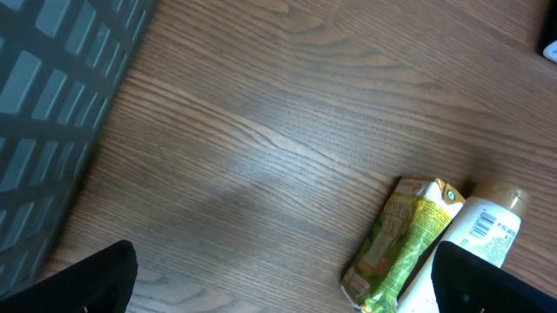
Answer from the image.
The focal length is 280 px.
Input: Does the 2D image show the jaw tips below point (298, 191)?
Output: Yes.
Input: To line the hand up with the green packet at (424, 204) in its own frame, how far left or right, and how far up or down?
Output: The gripper should go 125 millimeters right and 71 millimeters down.
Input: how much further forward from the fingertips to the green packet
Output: 130 millimeters from the fingertips.
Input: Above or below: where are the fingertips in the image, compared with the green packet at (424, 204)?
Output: The fingertips appear below the green packet at (424, 204) in the image.
